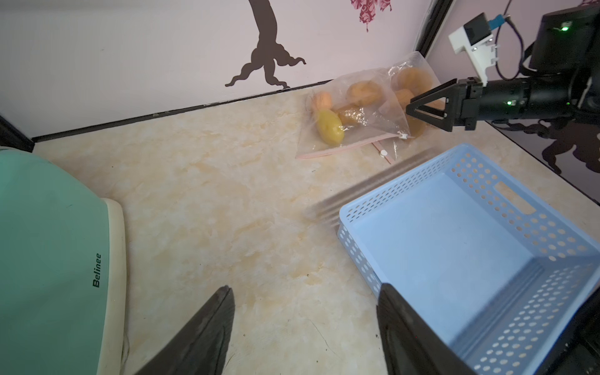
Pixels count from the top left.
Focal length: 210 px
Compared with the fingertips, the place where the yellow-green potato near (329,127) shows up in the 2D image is higher.
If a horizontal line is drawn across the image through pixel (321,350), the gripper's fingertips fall above it.
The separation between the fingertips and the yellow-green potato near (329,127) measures 420 millimetres.
